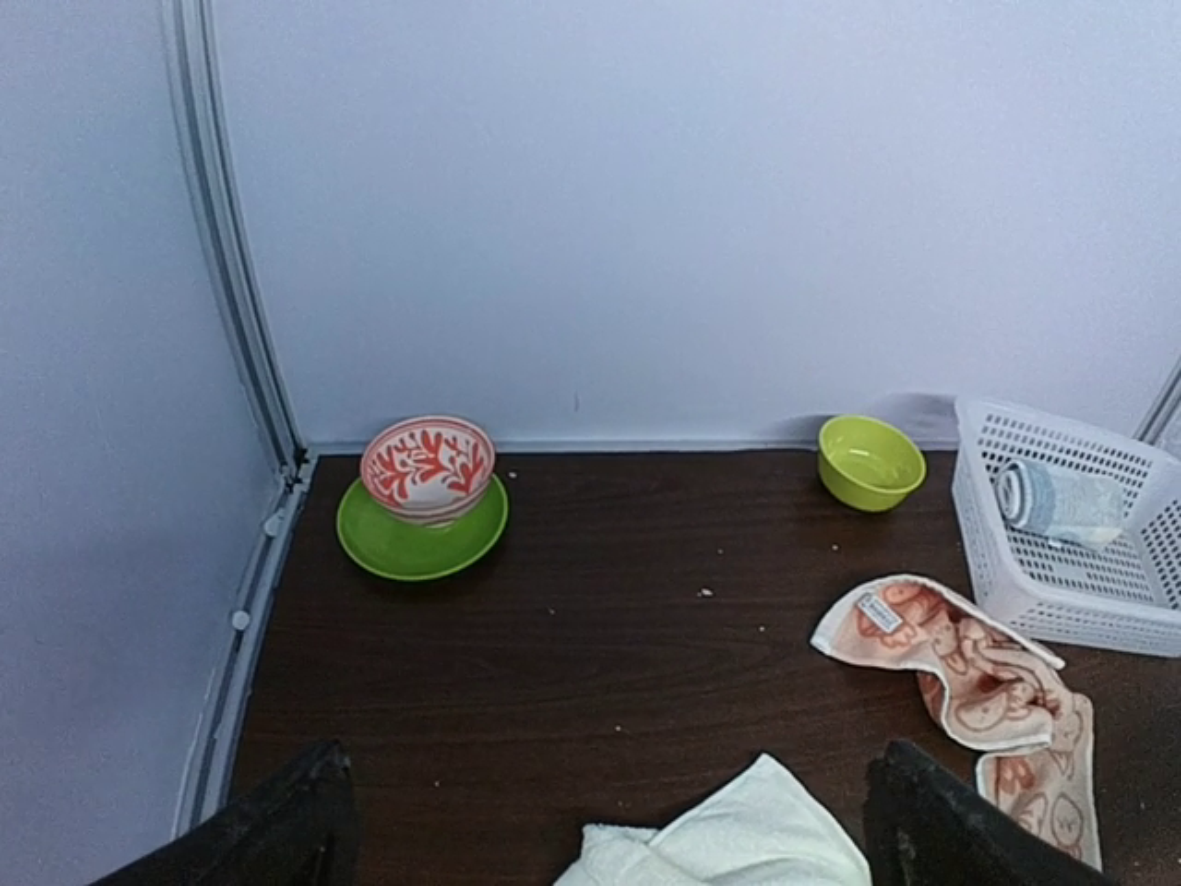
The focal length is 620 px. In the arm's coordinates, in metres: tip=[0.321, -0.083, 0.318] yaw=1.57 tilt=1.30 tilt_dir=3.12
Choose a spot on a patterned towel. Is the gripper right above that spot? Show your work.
Patterned towel: at (990, 683)
Spot straight below the gripper: below the picture
Error right in the picture ≈ 0.308 m
Error up in the picture ≈ 0.155 m
Picture right, in the arm's axes = (cos(yaw), sin(yaw)) = (cos(1.57), sin(1.57)) = (0.001, 1.000)
Picture up, in the arm's axes = (-sin(yaw), cos(yaw)) = (-1.000, 0.001)
Move = error right × picture right + error up × picture up = 0.308 × (0.001, 1.000) + 0.155 × (-1.000, 0.001) = (-0.155, 0.308) m
Target = tip + move = (0.321, -0.083) + (-0.155, 0.308) = (0.166, 0.225) m
Length of the move = √((-0.155)² + 0.308²) = 0.345 m
Lined up (within 0.02 m)? 0.345 ≥ 0.02, so no
